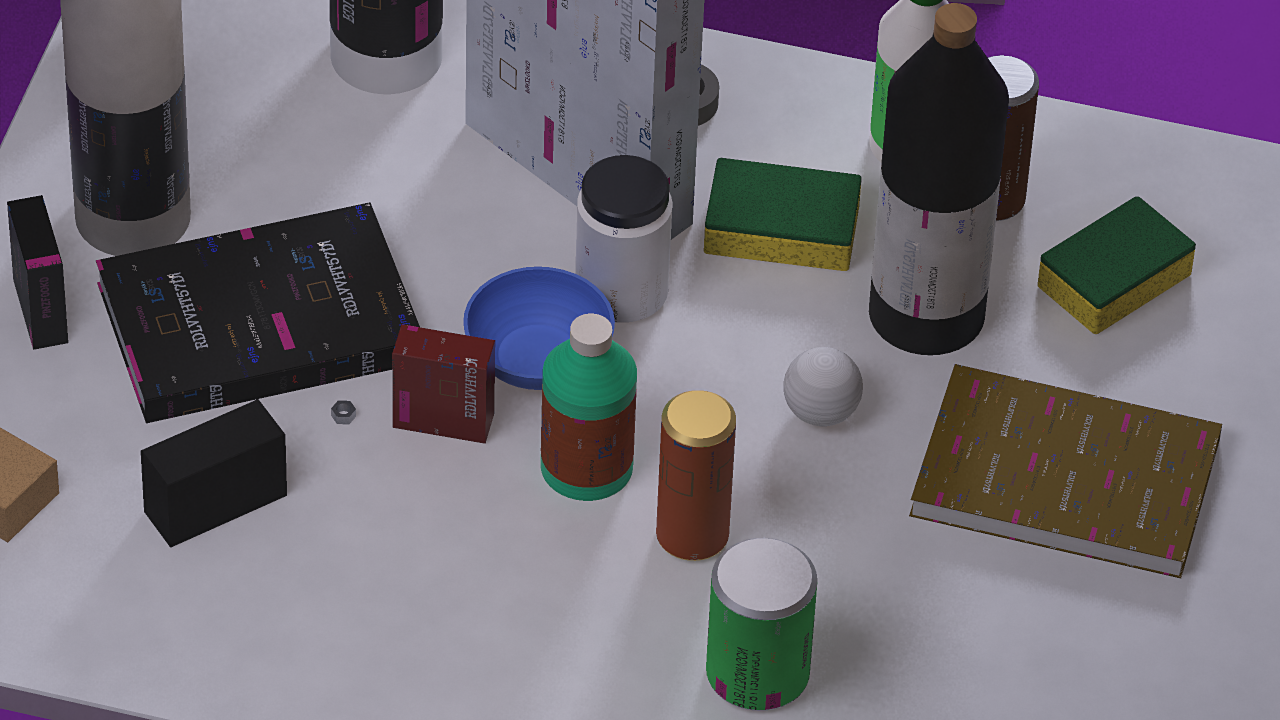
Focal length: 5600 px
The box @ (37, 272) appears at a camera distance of 4.11m.
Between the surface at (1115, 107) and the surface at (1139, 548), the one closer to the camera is the surface at (1139, 548).
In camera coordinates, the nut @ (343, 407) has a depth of 4.14m.
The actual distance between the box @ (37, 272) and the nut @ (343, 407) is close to 0.25m.
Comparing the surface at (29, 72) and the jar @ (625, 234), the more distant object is the surface at (29, 72).
